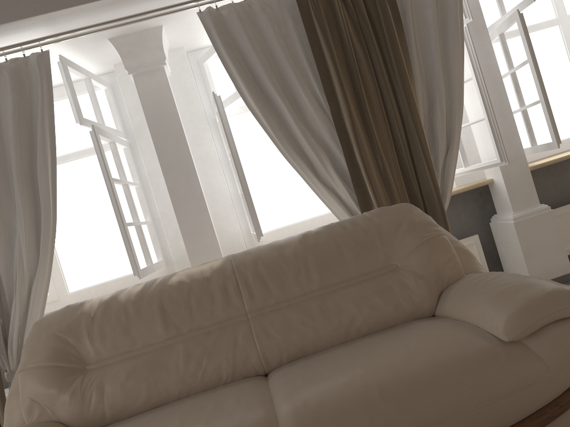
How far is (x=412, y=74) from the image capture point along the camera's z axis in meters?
2.80

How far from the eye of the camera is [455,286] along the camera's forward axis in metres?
1.92

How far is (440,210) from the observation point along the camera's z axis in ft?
8.97

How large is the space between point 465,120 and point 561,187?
2.97 feet

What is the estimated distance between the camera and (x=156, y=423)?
5.22 ft

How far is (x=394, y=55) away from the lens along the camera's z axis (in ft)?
9.00

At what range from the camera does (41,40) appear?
2.56 meters

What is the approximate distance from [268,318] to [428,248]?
0.70m

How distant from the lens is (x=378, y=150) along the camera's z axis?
8.87ft

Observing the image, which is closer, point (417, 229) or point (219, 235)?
point (417, 229)

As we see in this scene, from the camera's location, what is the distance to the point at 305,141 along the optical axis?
108 inches

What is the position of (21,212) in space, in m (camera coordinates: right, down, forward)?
(-1.37, 0.00, 2.57)

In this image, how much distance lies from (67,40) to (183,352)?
1.99m

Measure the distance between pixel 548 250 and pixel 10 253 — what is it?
3.26m

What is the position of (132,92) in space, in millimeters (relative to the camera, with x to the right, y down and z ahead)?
(-1046, -833, 3380)

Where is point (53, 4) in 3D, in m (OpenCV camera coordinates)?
(-1.16, -1.04, 2.46)

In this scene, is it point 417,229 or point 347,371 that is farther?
point 417,229

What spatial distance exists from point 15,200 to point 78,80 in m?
1.22

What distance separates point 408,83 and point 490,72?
0.90 m

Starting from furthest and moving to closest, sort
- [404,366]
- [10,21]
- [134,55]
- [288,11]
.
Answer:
1. [134,55]
2. [288,11]
3. [10,21]
4. [404,366]

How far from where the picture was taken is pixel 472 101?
3.36 metres

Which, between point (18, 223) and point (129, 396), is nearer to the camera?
point (129, 396)

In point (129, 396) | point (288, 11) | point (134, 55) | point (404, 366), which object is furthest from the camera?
point (134, 55)
